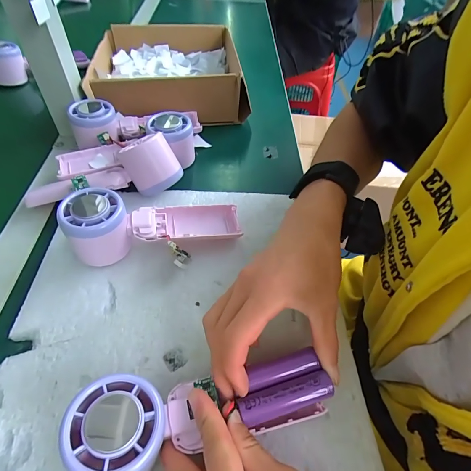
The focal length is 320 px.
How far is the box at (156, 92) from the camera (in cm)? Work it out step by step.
Edges: (81, 82), (246, 82)
Real span ≈ 26.7 cm
Apparent span = 246 − 81 = 165 px
Depth = focal length × real span / apparent span = 320 × 26.7 / 165 = 51.8 cm
